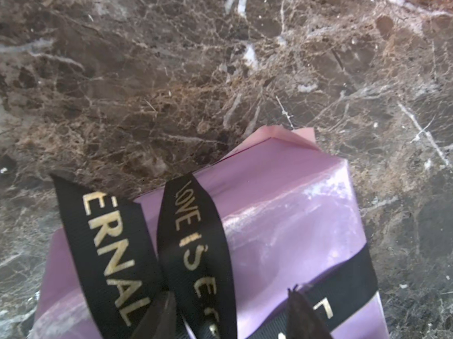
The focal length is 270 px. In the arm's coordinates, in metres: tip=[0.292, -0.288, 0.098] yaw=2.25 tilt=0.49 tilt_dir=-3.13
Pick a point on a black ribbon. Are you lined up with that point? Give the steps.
Black ribbon: pixel (193, 231)
Spot straight below the gripper: (229, 307)
Offset right in the image ≈ -0.011 m
Offset up in the image ≈ 0.024 m
Image right, in the arm's axes = (cos(yaw), sin(yaw)) = (cos(2.25), sin(2.25)) = (-0.628, 0.778)
Image up, in the arm's axes = (-sin(yaw), cos(yaw)) = (-0.778, -0.628)
Move = offset right × image right + offset up × image up = -0.011 × (-0.628, 0.778) + 0.024 × (-0.778, -0.628) = (-0.012, -0.024) m
New position = tip + move = (0.292, -0.288) + (-0.012, -0.024) = (0.280, -0.312) m
Distance to move = √((-0.012)² + (-0.024)²) = 0.027 m
Lined up (within 0.02 m)? 0.027 ≥ 0.02, so no
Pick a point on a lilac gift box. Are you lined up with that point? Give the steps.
Lilac gift box: pixel (285, 207)
Spot straight below the gripper: (229, 307)
Offset right in the image ≈ 0.025 m
Offset up in the image ≈ 0.030 m
Image right, in the arm's axes = (cos(yaw), sin(yaw)) = (cos(2.25), sin(2.25)) = (-0.628, 0.778)
Image up, in the arm's axes = (-sin(yaw), cos(yaw)) = (-0.778, -0.628)
Move = offset right × image right + offset up × image up = 0.025 × (-0.628, 0.778) + 0.030 × (-0.778, -0.628) = (-0.039, 0.001) m
New position = tip + move = (0.292, -0.288) + (-0.039, 0.001) = (0.253, -0.287) m
Distance to move = √((-0.039)² + 0.001²) = 0.039 m
Lined up (within 0.02 m)? 0.039 ≥ 0.02, so no
